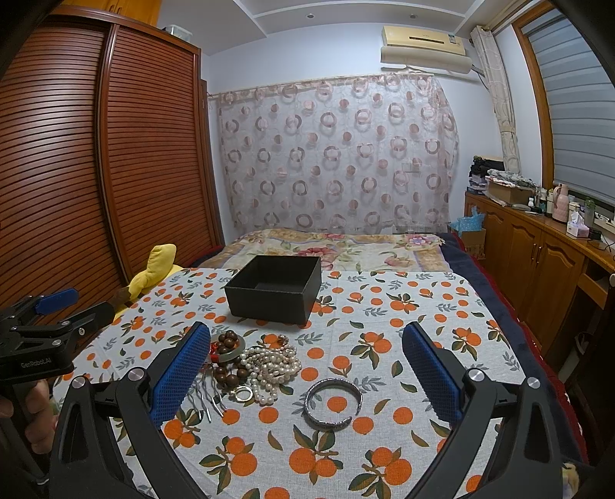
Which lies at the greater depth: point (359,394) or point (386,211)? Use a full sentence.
Out of point (359,394) and point (386,211), the one further from the camera is point (386,211).
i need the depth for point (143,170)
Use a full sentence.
The photo places point (143,170) at a depth of 833 mm.
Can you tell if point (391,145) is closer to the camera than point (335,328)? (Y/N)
N
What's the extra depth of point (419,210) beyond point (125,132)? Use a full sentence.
With point (125,132) set to zero depth, point (419,210) sits at 1325 mm.
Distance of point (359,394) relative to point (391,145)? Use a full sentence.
The Euclidean distance from point (391,145) to point (359,394) measures 2130 mm.
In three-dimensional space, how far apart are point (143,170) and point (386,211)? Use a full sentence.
Going straight from point (143,170) to point (386,211) covers 1961 mm.
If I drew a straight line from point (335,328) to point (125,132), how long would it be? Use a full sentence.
Between point (335,328) and point (125,132), the distance is 1090 mm.
